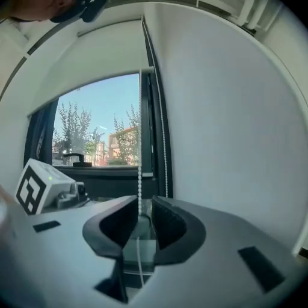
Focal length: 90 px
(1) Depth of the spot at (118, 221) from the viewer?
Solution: About 62 millimetres from the camera.
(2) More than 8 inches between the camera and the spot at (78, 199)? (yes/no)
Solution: no
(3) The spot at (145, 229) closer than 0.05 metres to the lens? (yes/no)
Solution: no
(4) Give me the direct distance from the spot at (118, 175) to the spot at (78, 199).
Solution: About 150 millimetres.
